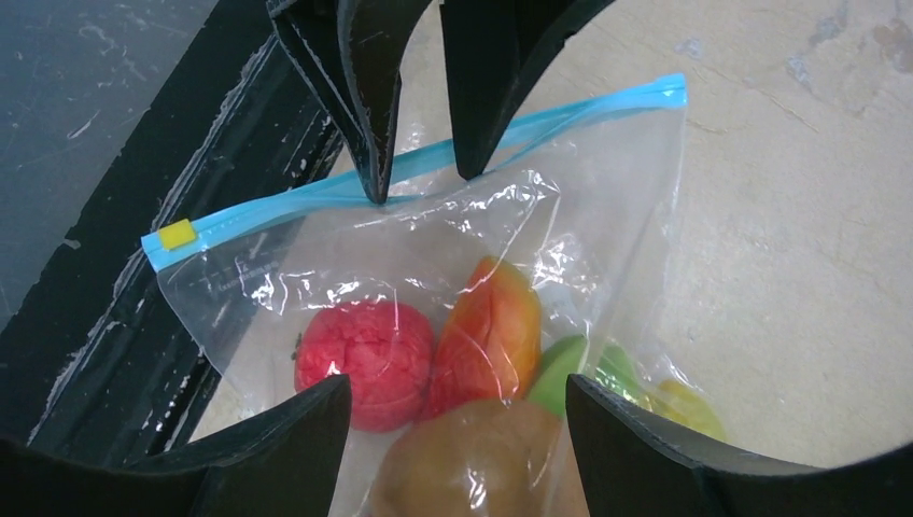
Prompt: If someone at the camera is told to take the leftmost of the two, which do they pick, the teal-blue zip strip or the orange-green fruit at pixel (486, 355)?
Response: the teal-blue zip strip

Prompt: If the robot finishes with the orange-green fruit at pixel (486, 355) and moves on to the teal-blue zip strip, is its sideways motion in the image to the right or left?
Response: left

